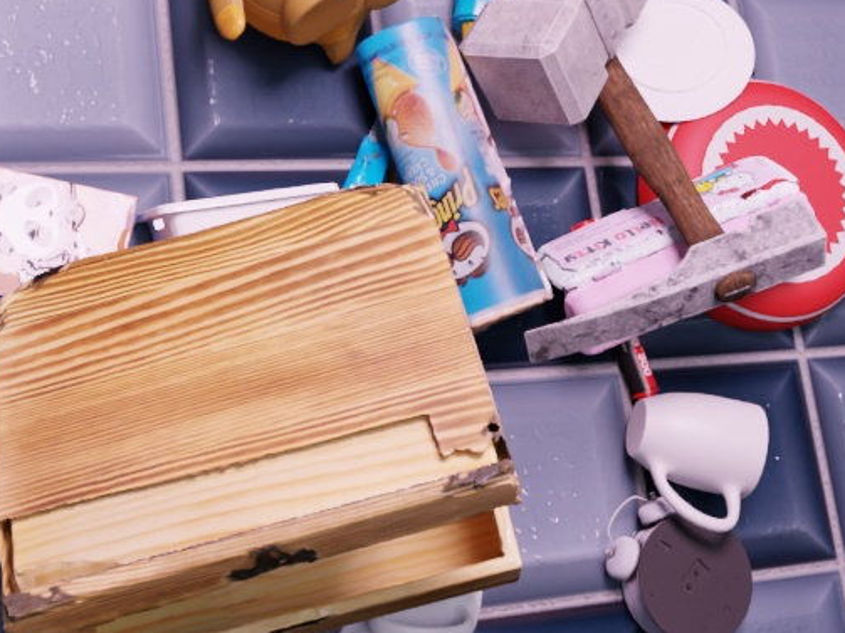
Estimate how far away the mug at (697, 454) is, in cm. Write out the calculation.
Edges: (626, 451), (768, 451)
Actual size across the line of sight ≈ 10.5 cm
Size in pixels = 768 − 626 = 142 px
Focal length ≈ 1540 px
Depth = focal length × actual size / size in pixels = 1540 × 10.5 / 142 = 113.9 cm
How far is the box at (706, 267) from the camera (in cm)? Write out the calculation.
Edges: (525, 336), (821, 227)
Actual size across the line of sight ≈ 23.8 cm
Size in pixels = √((821 − 525)² + (336 − 227)²) = 315 px
Depth = focal length × actual size / size in pixels = 1540 × 23.8 / 315 = 116.4 cm
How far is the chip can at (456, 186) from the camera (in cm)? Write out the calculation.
Edges: (394, 24), (506, 318)
Actual size across the line of sight ≈ 23.2 cm
Size in pixels = √((506 − 394)² + (318 − 24)²) = 315 px
Depth = focal length × actual size / size in pixels = 1540 × 23.2 / 315 = 113.4 cm
